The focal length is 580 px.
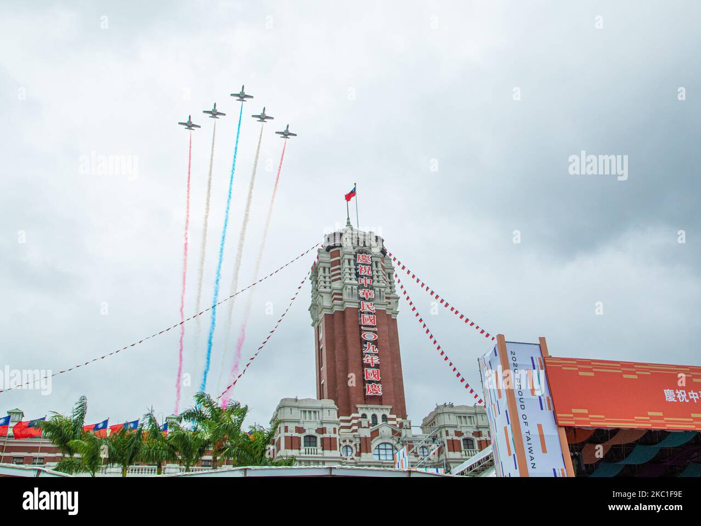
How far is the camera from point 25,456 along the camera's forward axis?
2682 inches

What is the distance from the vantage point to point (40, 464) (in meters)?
66.7

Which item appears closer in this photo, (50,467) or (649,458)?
(649,458)

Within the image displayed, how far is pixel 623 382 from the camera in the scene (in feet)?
105

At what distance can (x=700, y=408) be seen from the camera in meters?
33.1

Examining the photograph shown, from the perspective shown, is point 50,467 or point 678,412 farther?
point 50,467

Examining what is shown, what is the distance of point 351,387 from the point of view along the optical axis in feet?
233

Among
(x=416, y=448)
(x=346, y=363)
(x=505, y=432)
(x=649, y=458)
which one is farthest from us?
(x=346, y=363)

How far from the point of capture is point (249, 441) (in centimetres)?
3474

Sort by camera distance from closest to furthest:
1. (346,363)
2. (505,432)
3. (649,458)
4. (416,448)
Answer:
1. (505,432)
2. (649,458)
3. (416,448)
4. (346,363)

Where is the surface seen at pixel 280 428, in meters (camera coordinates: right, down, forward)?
(-7.70, 18.17, 63.21)

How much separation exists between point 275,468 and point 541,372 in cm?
1941

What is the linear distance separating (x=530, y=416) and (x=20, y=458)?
63.4 m

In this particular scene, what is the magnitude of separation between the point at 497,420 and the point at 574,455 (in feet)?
27.9

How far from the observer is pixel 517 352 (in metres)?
30.9

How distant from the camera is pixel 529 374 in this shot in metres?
30.5

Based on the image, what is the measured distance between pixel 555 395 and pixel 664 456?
13.8 m

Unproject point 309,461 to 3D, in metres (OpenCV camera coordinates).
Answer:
(-4.40, 21.20, 61.66)

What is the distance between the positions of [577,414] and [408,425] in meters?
41.8

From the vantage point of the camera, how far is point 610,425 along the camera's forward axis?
30.6m

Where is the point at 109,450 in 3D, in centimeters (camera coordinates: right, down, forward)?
(-1356, 1059, 3254)

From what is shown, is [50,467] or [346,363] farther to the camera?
[346,363]

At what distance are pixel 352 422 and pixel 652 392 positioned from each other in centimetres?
4064
